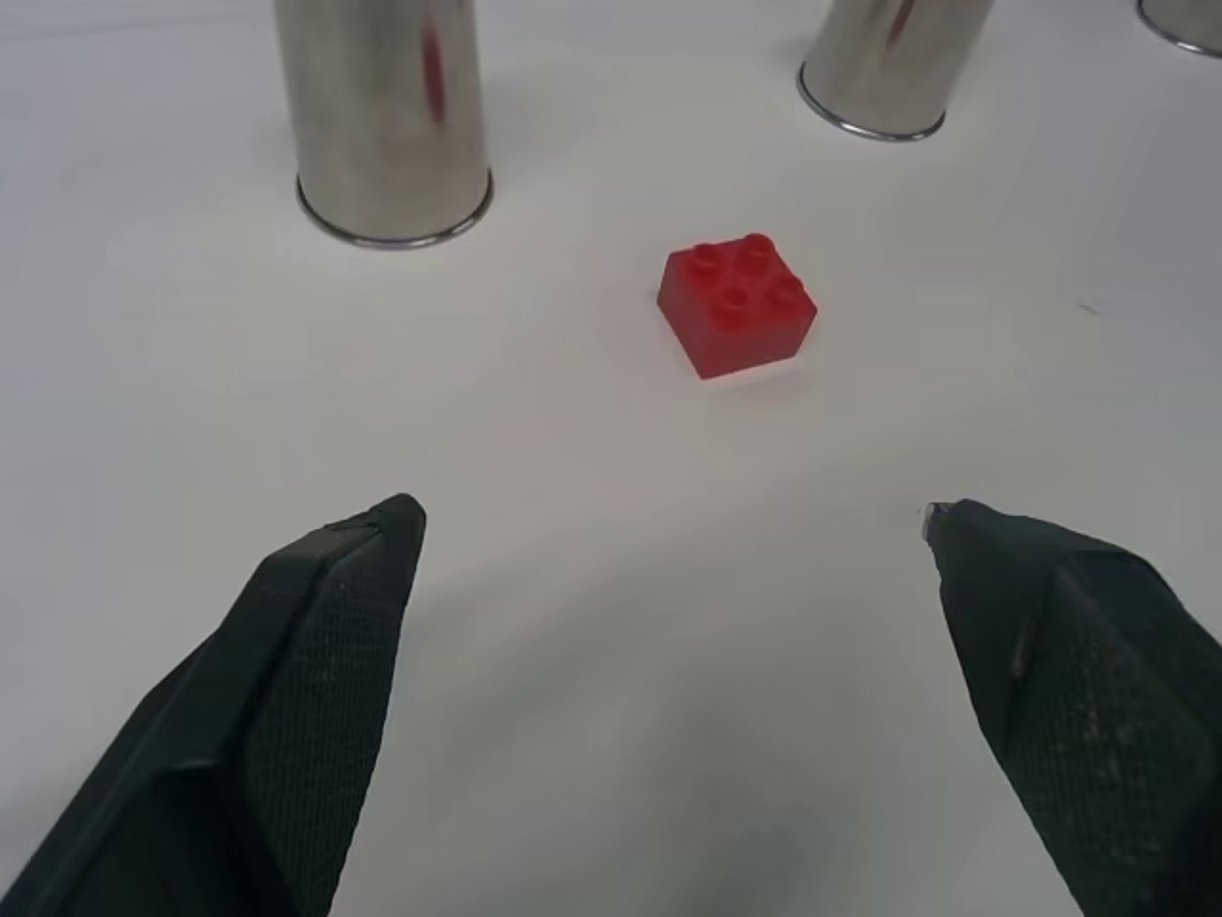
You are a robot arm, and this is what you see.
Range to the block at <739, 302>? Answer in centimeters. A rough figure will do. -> 20 cm
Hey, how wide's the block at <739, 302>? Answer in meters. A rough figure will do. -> 0.04 m
